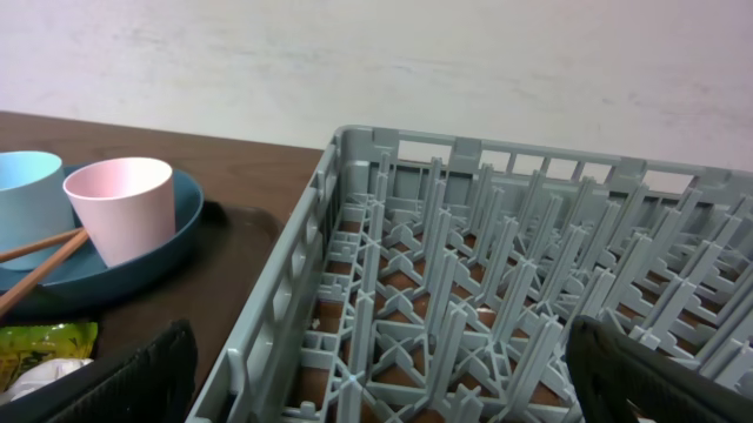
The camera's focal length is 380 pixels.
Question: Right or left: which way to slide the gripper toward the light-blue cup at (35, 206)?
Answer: Left

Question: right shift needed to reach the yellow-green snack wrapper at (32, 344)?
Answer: No

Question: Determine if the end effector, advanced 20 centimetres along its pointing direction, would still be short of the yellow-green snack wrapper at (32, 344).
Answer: No

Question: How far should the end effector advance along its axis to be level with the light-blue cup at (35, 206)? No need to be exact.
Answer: Approximately 19 centimetres

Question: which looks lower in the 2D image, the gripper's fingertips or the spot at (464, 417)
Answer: The spot at (464, 417)

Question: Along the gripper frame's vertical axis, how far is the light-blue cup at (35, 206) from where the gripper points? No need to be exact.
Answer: 5 centimetres down

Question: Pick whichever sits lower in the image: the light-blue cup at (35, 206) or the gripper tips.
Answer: The gripper tips

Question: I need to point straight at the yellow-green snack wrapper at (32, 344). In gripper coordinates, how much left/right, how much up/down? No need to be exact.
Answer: 23 centimetres left, then 12 centimetres down

